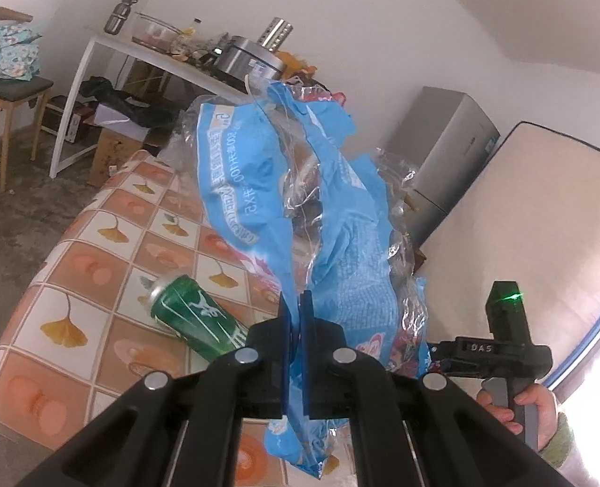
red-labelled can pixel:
no red-labelled can in view
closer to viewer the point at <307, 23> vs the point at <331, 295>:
the point at <331, 295>
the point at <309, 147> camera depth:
5.1 in
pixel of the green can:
<196, 316>
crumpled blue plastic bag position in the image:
<295, 193>
